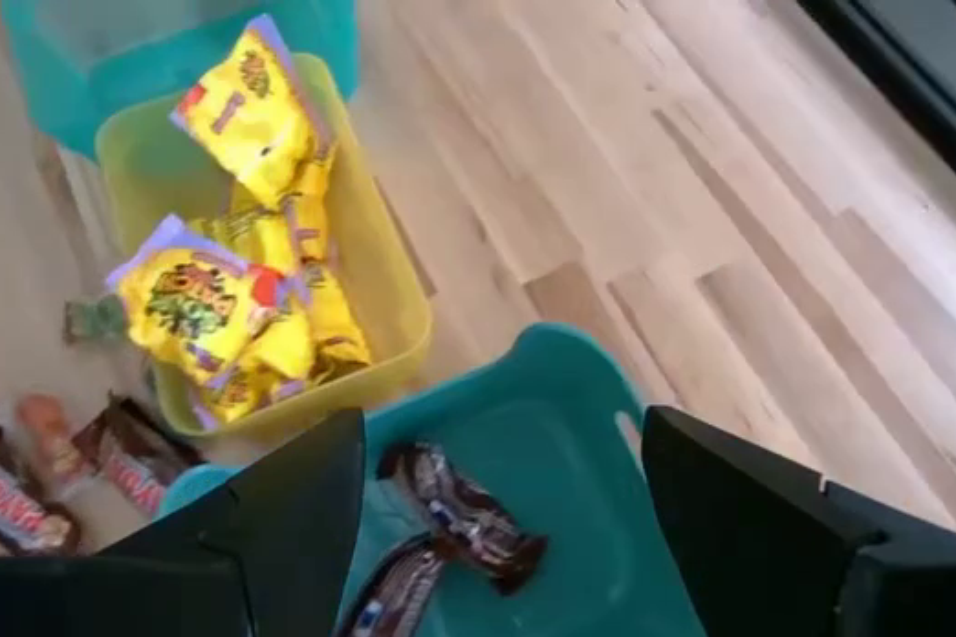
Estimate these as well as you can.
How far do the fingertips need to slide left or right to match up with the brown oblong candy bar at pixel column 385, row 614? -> left by 0.041m
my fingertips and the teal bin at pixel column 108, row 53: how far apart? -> 0.438m
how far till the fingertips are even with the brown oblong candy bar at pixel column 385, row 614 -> 0.099m
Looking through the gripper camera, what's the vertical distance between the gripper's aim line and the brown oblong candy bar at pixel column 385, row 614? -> down by 0.147m
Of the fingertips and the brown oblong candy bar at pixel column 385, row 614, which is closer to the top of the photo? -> the fingertips
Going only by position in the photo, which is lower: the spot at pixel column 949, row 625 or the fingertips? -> the spot at pixel column 949, row 625
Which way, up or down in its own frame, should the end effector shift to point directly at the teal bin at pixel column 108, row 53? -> up
